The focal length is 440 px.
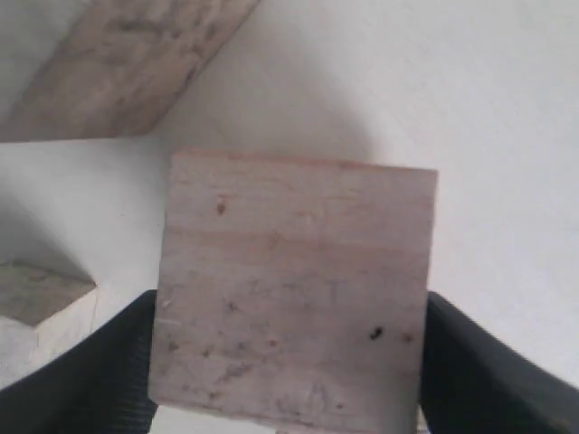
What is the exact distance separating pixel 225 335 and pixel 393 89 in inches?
3.93

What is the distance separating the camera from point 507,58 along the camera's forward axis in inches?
5.79

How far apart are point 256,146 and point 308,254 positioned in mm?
74

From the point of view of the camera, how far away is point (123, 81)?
11.8 cm

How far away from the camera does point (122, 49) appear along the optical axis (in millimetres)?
105

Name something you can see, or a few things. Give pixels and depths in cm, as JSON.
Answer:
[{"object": "held cube", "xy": [294, 289], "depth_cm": 10.0}]

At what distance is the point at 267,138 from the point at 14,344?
110 mm

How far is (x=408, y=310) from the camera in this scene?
0.097 meters

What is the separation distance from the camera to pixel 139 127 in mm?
155

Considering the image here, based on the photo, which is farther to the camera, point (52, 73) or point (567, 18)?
point (567, 18)

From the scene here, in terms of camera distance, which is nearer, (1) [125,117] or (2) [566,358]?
(1) [125,117]

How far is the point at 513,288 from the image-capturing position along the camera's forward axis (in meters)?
0.164

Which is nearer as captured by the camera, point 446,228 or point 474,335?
point 474,335

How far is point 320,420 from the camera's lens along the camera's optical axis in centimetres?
9.8

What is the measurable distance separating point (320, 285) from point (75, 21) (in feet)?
0.237

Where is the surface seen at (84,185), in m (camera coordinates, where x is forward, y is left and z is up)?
(0.177, 0.080, 0.005)

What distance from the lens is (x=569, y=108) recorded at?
0.487 ft

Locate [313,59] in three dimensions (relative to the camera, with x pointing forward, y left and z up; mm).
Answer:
(155, -9, 49)
